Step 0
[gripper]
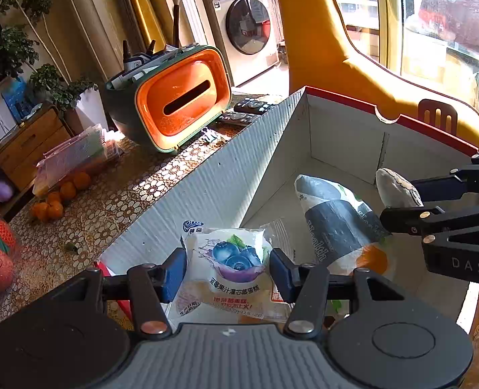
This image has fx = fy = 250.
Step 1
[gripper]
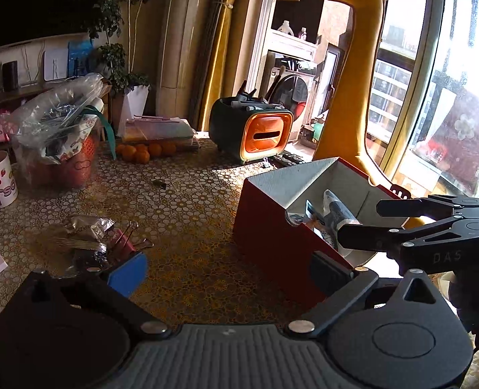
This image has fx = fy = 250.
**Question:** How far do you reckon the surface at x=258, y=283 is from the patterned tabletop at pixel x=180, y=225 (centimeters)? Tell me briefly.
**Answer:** Best guess: 16.3 centimetres.

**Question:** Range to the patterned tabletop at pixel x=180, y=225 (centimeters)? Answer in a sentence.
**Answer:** The camera is 41.5 centimetres from the patterned tabletop at pixel x=180, y=225.

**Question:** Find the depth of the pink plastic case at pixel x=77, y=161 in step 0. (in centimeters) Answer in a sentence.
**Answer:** Its depth is about 40.1 centimetres.

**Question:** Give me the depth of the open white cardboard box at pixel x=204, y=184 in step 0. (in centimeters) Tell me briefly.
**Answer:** 21.3 centimetres from the camera.

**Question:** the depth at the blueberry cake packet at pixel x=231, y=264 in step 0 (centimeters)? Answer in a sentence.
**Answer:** I'd say 13.5 centimetres.

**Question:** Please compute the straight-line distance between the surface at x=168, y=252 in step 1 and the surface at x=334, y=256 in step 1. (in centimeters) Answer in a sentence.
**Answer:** They're about 23.4 centimetres apart.

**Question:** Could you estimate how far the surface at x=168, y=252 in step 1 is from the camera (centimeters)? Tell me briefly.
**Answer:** Close to 36.0 centimetres.

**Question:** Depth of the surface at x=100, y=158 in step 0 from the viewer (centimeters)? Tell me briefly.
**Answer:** Maybe 41.8 centimetres.

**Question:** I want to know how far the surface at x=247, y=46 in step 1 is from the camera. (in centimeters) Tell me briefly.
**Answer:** Estimated at 152.0 centimetres.

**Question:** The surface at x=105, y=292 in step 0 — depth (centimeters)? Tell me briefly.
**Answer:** Approximately 8.2 centimetres.

